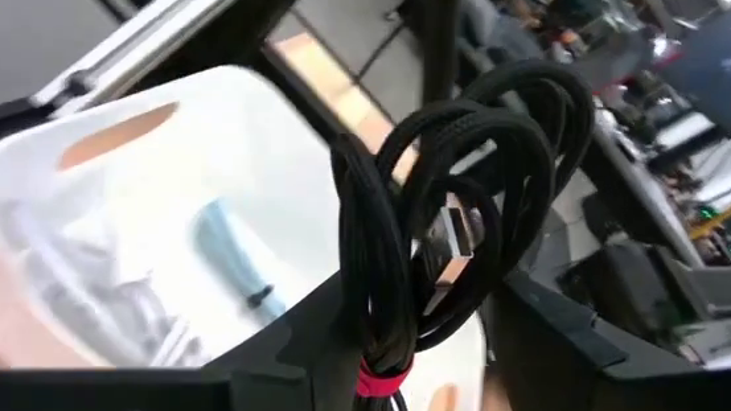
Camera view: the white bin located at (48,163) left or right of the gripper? left
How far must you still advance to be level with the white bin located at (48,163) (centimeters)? 4.0
